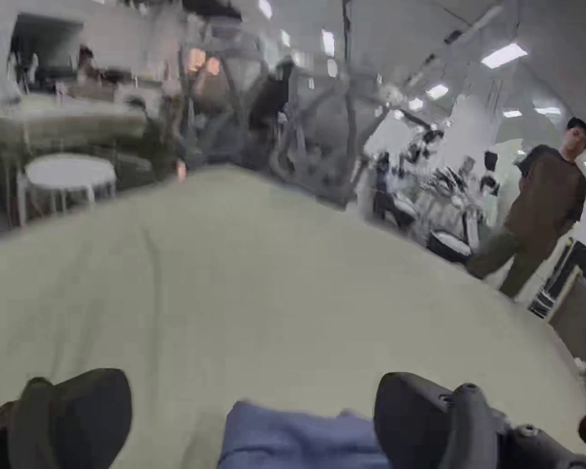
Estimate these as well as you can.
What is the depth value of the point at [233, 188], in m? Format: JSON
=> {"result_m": 0.938}
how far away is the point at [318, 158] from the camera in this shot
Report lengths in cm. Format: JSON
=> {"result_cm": 125.1}
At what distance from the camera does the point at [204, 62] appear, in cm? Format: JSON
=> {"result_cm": 108.8}
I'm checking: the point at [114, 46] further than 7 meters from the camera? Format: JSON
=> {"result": false}
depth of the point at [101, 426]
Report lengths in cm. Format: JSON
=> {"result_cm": 5.4}
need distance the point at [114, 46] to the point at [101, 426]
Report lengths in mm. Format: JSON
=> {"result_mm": 6721}
